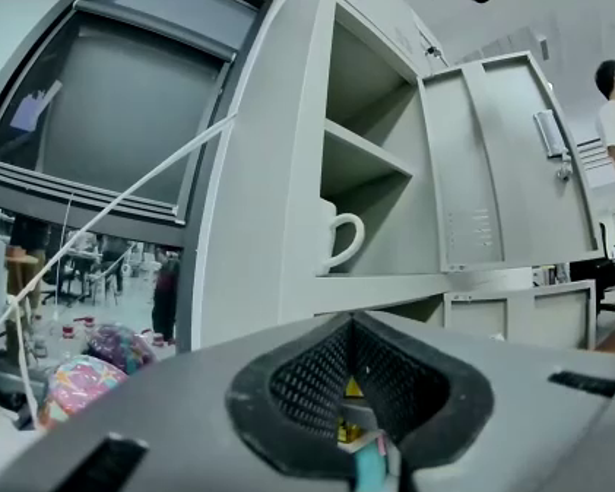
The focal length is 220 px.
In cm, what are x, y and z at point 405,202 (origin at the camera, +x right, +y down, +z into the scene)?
(19.5, -8.4, 40.3)

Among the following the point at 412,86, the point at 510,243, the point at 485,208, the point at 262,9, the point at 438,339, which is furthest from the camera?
the point at 262,9

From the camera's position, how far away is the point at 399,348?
3.02 inches

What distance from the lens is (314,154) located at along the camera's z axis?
0.189 metres

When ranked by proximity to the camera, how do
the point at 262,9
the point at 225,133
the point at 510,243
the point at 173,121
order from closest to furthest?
the point at 510,243 < the point at 225,133 < the point at 173,121 < the point at 262,9

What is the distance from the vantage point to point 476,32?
87.4cm

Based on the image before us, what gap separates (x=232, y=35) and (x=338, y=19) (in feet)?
3.916

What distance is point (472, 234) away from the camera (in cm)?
29.3

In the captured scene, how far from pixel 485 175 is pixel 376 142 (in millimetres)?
282

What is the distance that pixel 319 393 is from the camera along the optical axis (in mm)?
87

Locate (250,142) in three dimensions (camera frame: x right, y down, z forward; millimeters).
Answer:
(-94, -159, 320)

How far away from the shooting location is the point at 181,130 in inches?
31.40

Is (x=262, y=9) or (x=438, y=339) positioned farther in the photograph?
(x=262, y=9)

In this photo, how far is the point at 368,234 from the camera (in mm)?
482

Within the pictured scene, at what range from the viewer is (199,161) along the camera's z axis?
0.777 m

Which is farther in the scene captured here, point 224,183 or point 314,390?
point 224,183

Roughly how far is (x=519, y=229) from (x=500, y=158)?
4.96 inches

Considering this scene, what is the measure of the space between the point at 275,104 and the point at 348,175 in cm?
23.7

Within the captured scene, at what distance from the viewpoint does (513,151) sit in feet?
0.817

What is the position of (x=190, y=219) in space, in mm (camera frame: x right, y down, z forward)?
(-417, -82, 754)

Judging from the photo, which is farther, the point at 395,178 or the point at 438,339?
the point at 395,178

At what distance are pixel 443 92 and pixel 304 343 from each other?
512 mm

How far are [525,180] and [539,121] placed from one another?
0.121 metres
